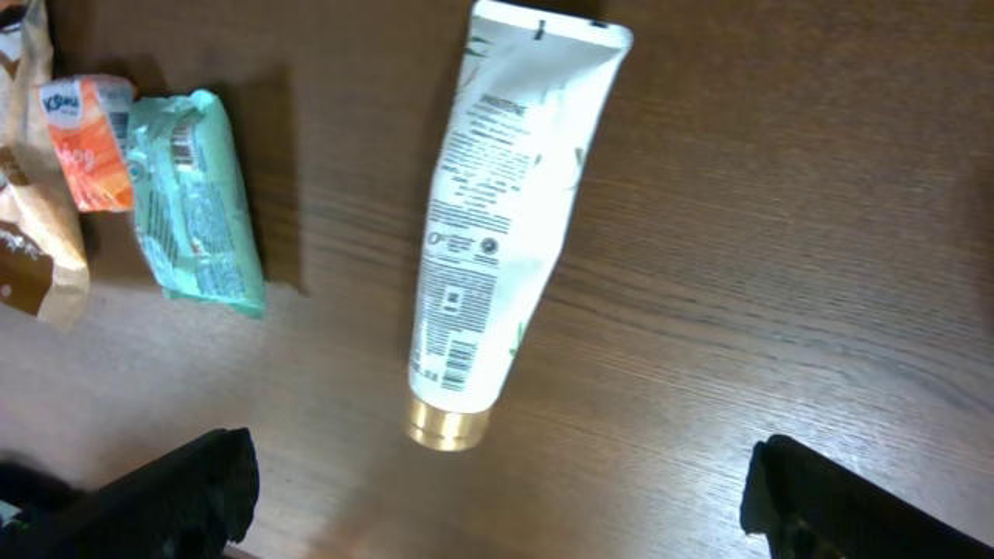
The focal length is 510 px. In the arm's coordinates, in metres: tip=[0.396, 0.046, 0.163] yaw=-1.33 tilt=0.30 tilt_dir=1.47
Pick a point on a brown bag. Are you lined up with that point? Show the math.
Brown bag: at (42, 256)
Going straight down, the gripper lands at: (590, 242)
Offset right in the image ~ -0.377 m
Offset up in the image ~ -0.036 m
Image right, in the arm's axes = (cos(yaw), sin(yaw)) = (cos(-1.33), sin(-1.33)) = (0.238, -0.971)
Image up, in the arm's axes = (-sin(yaw), cos(yaw)) = (0.971, 0.238)
Move = offset right * image right + offset up * image up = -0.377 * (0.238, -0.971) + (-0.036) * (0.971, 0.238) = (-0.125, 0.357) m
New position = tip + move = (0.396, 0.046) + (-0.125, 0.357) = (0.271, 0.403) m
Length of the move = sqrt((-0.125)**2 + 0.357**2) = 0.378 m
Lined up (within 0.02 m)? 0.378 >= 0.02, so no
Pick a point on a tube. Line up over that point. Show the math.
Tube: at (544, 56)
Going straight down, the gripper lands at: (590, 242)
Offset right in the image ~ -0.022 m
Offset up in the image ~ 0.084 m
Image right, in the arm's axes = (cos(yaw), sin(yaw)) = (cos(-1.33), sin(-1.33)) = (0.238, -0.971)
Image up, in the arm's axes = (-sin(yaw), cos(yaw)) = (0.971, 0.238)
Move = offset right * image right + offset up * image up = -0.022 * (0.238, -0.971) + 0.084 * (0.971, 0.238) = (0.076, 0.041) m
New position = tip + move = (0.396, 0.046) + (0.076, 0.041) = (0.472, 0.087) m
Length of the move = sqrt(0.076**2 + 0.041**2) = 0.086 m
Already lined up (within 0.02 m)? 0.086 >= 0.02, so no
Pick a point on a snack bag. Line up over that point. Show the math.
Snack bag: at (84, 101)
Going straight down, the gripper lands at: (590, 242)
Offset right in the image ~ -0.285 m
Offset up in the image ~ 0.067 m
Image right, in the arm's axes = (cos(yaw), sin(yaw)) = (cos(-1.33), sin(-1.33)) = (0.238, -0.971)
Image up, in the arm's axes = (-sin(yaw), cos(yaw)) = (0.971, 0.238)
Move = offset right * image right + offset up * image up = -0.285 * (0.238, -0.971) + 0.067 * (0.971, 0.238) = (-0.003, 0.293) m
New position = tip + move = (0.396, 0.046) + (-0.003, 0.293) = (0.393, 0.339) m
Length of the move = sqrt((-0.003)**2 + 0.293**2) = 0.293 m
Already lined up (within 0.02 m)? 0.293 >= 0.02, so no
